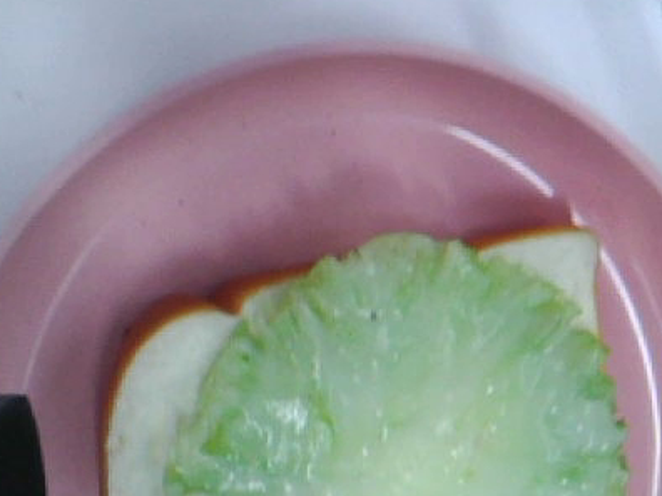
Could you estimate how far the spot at pixel (208, 101) is from the camera?
(a) 336mm
(b) 196mm
(c) 578mm
-> b
I'd like to know the distance between the spot at pixel (455, 196) and the spot at pixel (452, 156). I need it in mm.
-> 11mm
How far apart, point to point, are the spot at pixel (71, 80) and the spot at pixel (81, 121), in mm?
-> 10mm
distance the spot at pixel (208, 101) and the spot at pixel (141, 159)
(a) 42mm
(b) 21mm
-> b
Depth of the spot at pixel (455, 196) from the viewer?
(a) 71mm
(b) 40mm
(c) 127mm
(d) 226mm
-> d
Is the spot at pixel (141, 159) less than 90mm from the camera?
(a) Yes
(b) No
-> b
I want to know how far the spot at pixel (71, 80) is from the camera.
(a) 125mm
(b) 211mm
-> b
distance from camera to the spot at pixel (452, 156)?
(a) 223mm
(b) 663mm
(c) 384mm
(d) 1144mm
-> a
